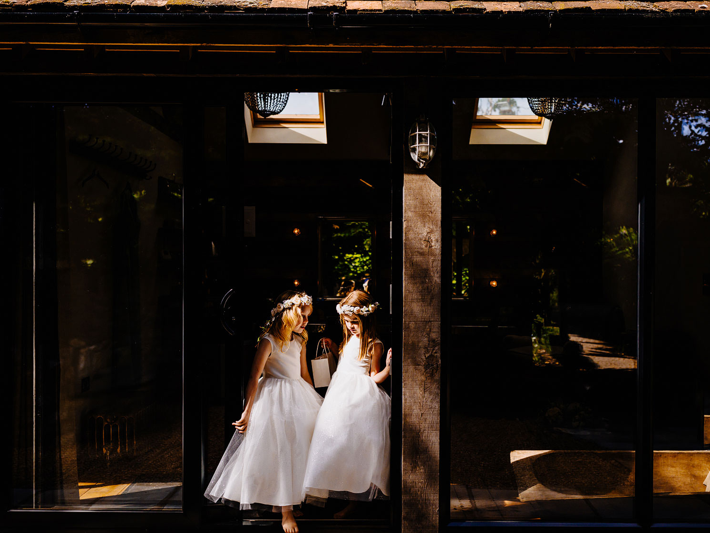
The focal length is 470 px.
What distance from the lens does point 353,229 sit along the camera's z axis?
6.76 meters

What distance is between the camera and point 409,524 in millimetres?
2861

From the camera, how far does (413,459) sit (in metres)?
2.85

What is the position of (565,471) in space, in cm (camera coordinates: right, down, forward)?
(170, 165, 375)

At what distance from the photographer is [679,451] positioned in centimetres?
361

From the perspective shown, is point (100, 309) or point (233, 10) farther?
point (100, 309)

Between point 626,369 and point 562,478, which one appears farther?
point 626,369

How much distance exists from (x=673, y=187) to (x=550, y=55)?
3511mm

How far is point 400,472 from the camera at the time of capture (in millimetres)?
2904

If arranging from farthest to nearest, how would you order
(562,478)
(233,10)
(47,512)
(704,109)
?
(704,109) → (562,478) → (47,512) → (233,10)

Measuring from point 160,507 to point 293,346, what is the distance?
1316 millimetres

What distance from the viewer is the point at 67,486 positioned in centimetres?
323

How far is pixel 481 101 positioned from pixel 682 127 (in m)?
2.34

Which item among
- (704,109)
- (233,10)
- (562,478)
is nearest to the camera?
(233,10)

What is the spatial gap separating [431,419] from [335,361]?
108cm

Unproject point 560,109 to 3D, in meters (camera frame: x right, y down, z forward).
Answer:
(2.28, -1.73, 5.15)

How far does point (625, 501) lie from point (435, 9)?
131 inches

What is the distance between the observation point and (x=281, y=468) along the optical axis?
3011 mm

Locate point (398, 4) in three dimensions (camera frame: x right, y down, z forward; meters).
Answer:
(0.24, -1.42, 2.57)

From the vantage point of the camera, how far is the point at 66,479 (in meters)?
3.24

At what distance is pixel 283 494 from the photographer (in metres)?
2.97

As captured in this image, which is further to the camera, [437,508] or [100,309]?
[100,309]

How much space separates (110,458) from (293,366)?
146cm
